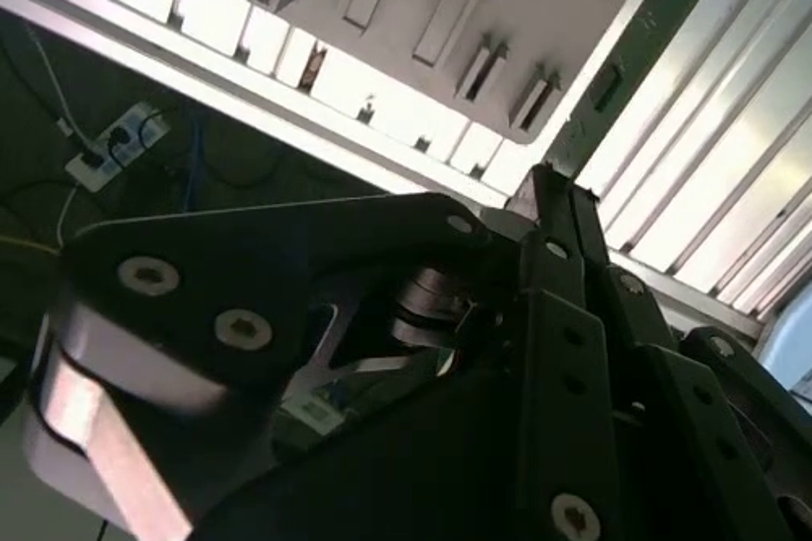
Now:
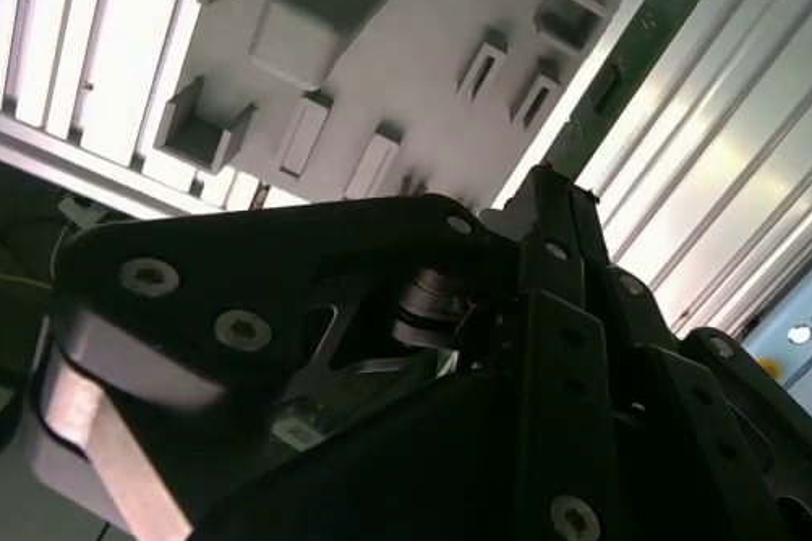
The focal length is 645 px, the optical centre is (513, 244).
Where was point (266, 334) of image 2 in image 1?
on the gripper
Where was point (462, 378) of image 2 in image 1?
on the gripper
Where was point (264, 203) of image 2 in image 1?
[318, 74]
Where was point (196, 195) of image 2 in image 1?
[243, 60]
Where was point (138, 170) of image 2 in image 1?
[177, 29]
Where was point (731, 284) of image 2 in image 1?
out of view
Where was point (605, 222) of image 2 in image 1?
[704, 96]
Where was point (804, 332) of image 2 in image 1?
out of view
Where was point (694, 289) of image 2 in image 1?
[797, 180]
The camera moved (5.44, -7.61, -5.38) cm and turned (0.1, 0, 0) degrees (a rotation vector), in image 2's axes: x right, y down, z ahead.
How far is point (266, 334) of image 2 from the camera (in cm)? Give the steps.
Same point in image 1: it moves with the camera, so can't triangulate
Estimated depth ≈ 7.6 cm
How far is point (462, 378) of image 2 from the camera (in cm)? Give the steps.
Same point in image 1: it moves with the camera, so can't triangulate
Estimated depth ≈ 8.8 cm
